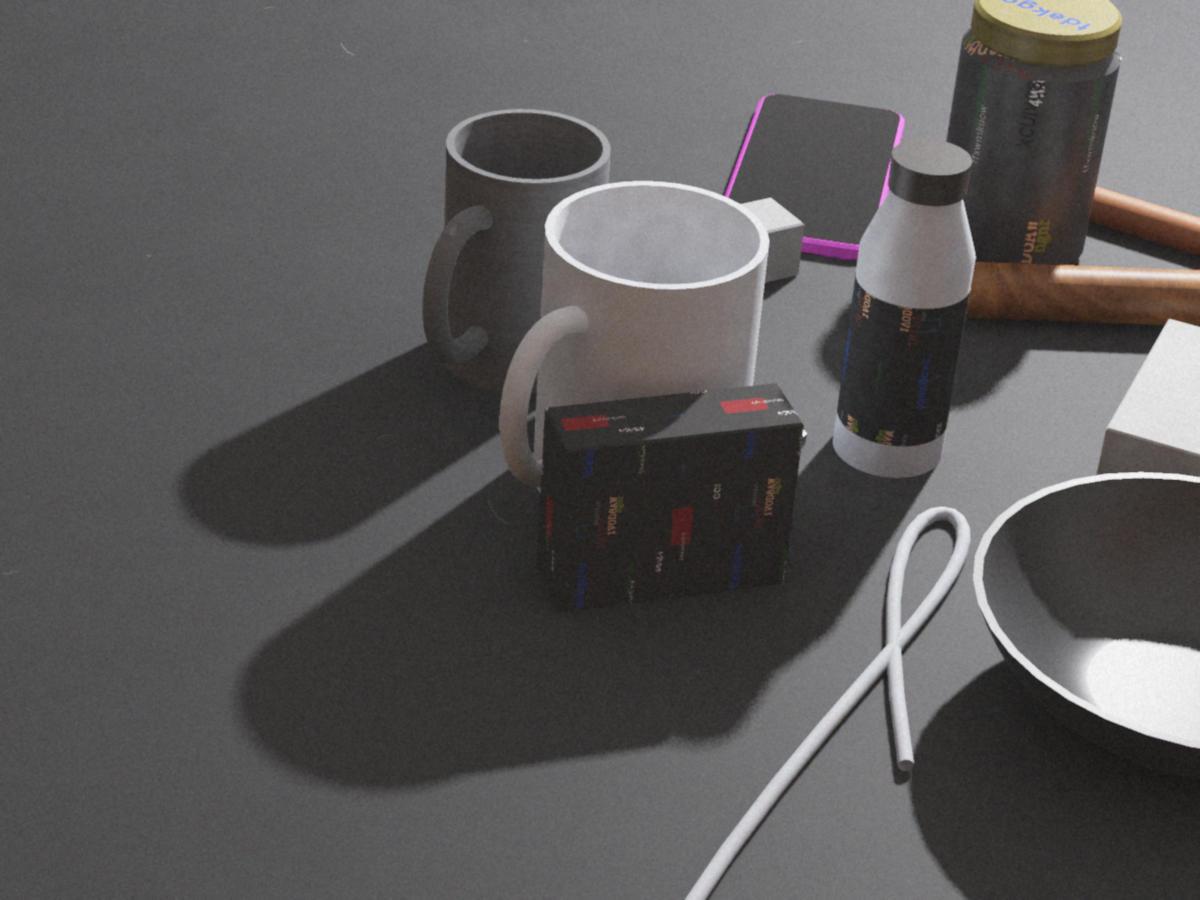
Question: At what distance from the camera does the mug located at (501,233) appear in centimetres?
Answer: 92.4 cm

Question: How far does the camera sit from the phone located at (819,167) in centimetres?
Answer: 113.6 cm

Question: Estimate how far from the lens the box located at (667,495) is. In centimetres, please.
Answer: 82.6 cm

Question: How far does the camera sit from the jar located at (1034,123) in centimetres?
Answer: 102.3 cm

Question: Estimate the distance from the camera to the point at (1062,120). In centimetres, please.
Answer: 102.2 cm

